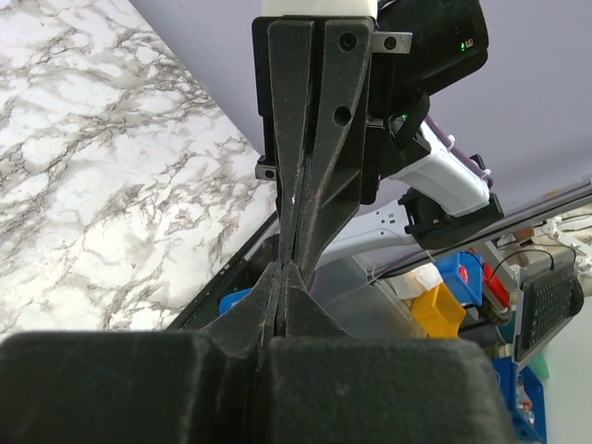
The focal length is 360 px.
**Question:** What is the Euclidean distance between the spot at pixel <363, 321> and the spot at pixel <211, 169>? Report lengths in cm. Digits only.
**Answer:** 50.4

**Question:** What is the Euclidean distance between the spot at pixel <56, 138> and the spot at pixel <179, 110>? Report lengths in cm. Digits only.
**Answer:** 25.7

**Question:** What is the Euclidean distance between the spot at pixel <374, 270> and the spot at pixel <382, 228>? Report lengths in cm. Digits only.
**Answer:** 43.2

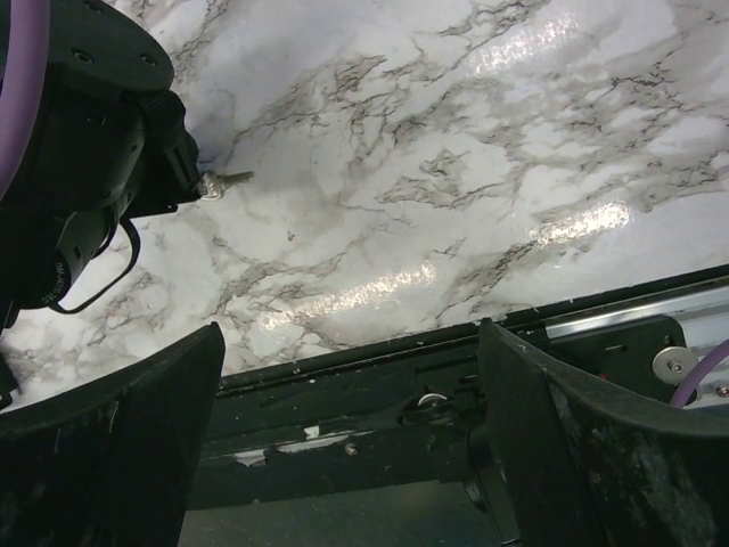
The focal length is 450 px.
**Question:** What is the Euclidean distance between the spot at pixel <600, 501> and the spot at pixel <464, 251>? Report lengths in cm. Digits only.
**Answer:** 27.8

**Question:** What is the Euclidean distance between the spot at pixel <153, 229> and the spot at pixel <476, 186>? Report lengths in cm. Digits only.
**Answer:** 28.8

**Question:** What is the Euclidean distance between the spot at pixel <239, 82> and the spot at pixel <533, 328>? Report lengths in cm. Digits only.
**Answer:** 29.8

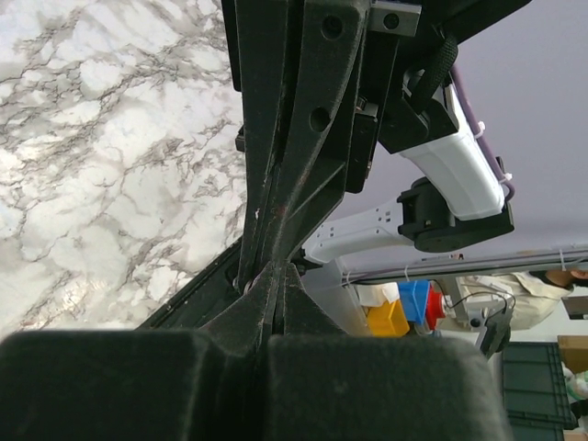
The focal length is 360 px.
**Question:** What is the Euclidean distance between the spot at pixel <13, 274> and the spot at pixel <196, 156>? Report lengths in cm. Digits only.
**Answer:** 33.4

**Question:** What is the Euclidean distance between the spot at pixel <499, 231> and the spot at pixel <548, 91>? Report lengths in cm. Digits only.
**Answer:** 41.9

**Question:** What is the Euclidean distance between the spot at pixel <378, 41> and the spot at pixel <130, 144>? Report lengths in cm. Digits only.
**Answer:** 48.1

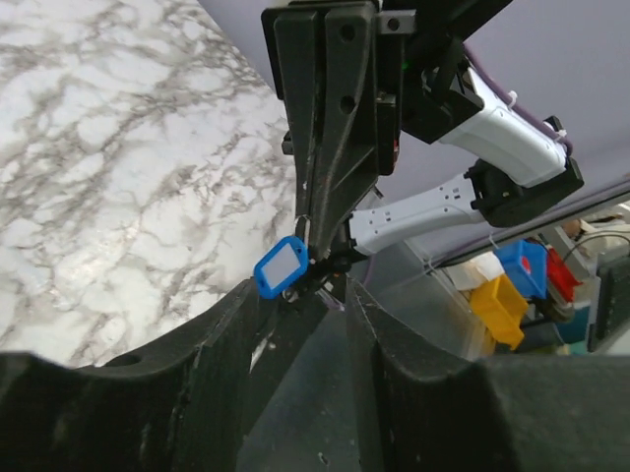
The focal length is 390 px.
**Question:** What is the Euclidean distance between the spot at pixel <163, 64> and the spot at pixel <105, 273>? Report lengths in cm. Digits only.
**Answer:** 40.9

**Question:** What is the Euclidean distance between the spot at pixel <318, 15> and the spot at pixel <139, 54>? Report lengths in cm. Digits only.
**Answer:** 61.5

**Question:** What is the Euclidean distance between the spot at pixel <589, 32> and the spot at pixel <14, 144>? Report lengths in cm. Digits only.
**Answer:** 85.0

